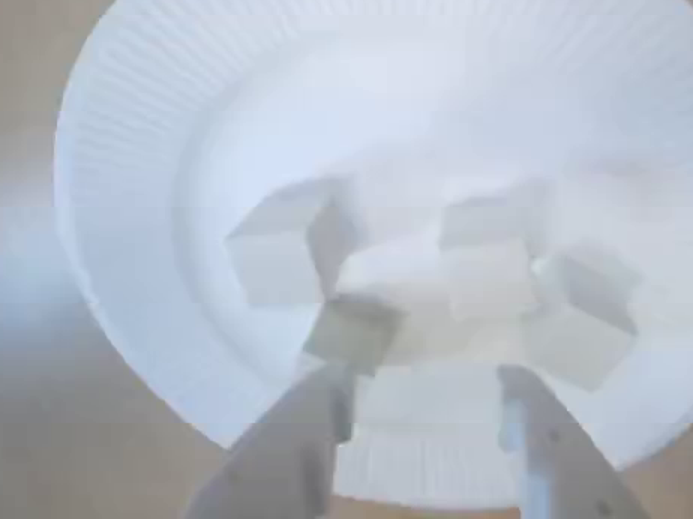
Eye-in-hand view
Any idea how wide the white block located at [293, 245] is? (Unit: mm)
34

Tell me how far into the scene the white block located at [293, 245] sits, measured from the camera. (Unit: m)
0.127

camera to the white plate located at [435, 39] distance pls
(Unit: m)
0.126

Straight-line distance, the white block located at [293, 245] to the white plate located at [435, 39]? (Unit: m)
0.061

